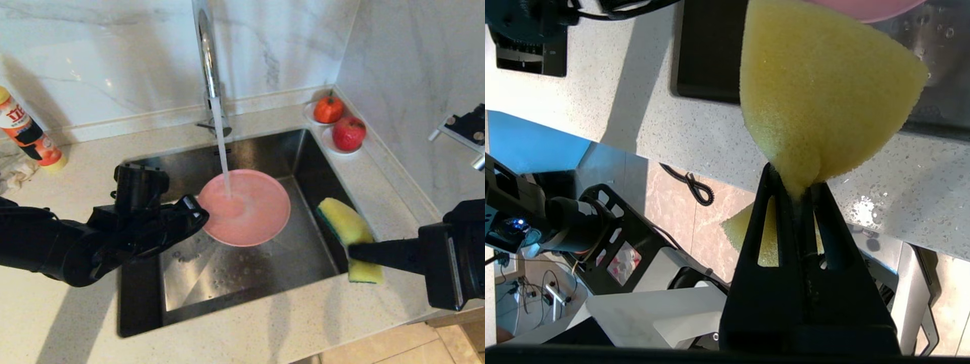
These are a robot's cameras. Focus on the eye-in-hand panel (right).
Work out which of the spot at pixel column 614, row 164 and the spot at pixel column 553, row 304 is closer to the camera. The spot at pixel column 614, row 164.
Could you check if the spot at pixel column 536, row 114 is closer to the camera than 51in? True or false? True.
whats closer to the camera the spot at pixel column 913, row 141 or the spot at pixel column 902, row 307 The spot at pixel column 913, row 141.
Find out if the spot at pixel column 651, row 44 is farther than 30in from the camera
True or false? False.
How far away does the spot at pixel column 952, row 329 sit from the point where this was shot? Approx. 38.7in.
